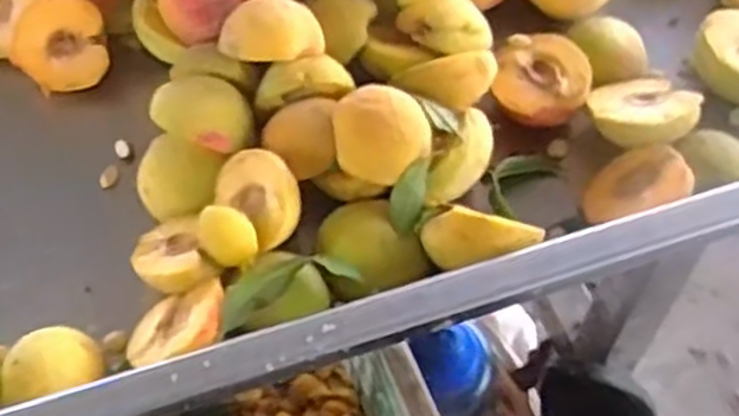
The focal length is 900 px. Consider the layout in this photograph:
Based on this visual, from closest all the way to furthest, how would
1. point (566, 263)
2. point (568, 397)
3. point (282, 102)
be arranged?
point (566, 263) → point (282, 102) → point (568, 397)

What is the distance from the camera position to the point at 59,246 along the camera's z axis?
52.5cm

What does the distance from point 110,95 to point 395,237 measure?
9.10 inches

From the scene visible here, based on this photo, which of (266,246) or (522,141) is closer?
(266,246)

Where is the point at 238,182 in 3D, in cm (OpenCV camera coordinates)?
(-7.4, -1.4, 50.6)

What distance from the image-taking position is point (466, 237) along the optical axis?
1.541 feet

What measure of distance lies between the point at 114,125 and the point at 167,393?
0.731 feet

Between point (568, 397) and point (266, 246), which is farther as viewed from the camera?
point (568, 397)

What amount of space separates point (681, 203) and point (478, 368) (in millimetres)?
276

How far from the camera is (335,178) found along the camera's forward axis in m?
0.509

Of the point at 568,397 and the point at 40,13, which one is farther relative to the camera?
the point at 568,397

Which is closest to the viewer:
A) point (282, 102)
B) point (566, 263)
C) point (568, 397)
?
point (566, 263)

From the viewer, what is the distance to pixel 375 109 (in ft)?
1.600

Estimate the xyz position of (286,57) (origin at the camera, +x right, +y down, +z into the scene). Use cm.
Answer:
(-4.9, -8.8, 52.2)

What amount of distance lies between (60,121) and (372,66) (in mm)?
208

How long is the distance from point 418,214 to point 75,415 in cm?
20.3

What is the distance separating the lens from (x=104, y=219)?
0.537 meters

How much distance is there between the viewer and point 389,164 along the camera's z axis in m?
0.487

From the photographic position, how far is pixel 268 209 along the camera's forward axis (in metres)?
0.488

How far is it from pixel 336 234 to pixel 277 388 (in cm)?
34.4

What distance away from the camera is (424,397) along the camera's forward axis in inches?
23.84

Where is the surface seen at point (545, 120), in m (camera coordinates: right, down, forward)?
(0.104, -0.053, 0.546)

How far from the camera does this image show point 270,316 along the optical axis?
468mm
